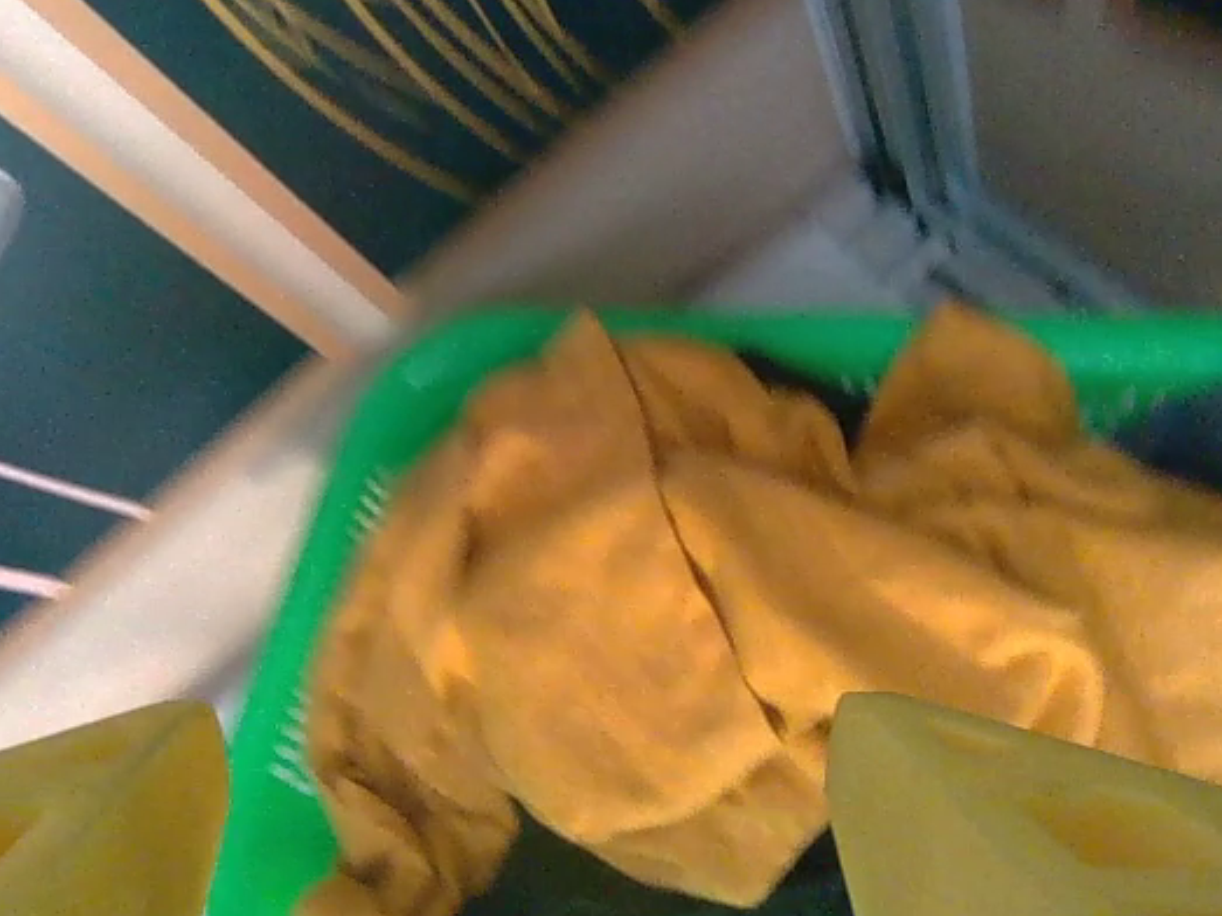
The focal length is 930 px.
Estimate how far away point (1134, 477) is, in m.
0.235
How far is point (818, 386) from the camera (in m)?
0.298
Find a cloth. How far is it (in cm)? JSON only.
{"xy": [615, 606], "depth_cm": 26.6}
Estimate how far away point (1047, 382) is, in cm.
26.4
